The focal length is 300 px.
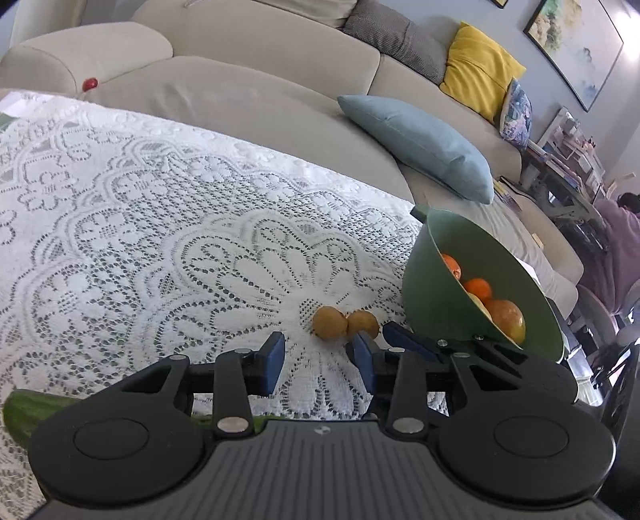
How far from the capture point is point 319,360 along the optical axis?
7.80 inches

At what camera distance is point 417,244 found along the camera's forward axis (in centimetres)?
24.4

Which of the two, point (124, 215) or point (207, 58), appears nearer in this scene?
point (124, 215)

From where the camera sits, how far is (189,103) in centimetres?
42.0

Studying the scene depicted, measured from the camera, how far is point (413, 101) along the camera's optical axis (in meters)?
1.044

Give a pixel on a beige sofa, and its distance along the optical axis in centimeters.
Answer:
[260, 80], 64.8 centimeters

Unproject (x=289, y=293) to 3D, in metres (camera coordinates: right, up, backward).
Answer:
(-0.024, -0.020, -0.230)

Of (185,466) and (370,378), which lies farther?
(370,378)

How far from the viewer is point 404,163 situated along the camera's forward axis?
69.7cm

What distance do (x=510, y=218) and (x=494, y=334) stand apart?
0.855 meters

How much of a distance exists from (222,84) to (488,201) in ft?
2.172

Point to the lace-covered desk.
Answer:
[160,240]

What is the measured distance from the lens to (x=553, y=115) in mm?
1224

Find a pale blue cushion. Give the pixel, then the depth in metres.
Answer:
[420,148], 0.633 metres

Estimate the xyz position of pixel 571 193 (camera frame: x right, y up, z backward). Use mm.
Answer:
(1216, 357, -1033)

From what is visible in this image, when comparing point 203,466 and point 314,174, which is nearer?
point 203,466

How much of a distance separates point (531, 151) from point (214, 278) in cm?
177.4

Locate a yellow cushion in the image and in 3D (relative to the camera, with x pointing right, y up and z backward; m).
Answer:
(476, 76), at (0.699, 0.858, -1.005)

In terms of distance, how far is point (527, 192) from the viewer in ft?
4.286

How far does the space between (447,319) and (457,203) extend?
1.778 feet

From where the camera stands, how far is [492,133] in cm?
117.0
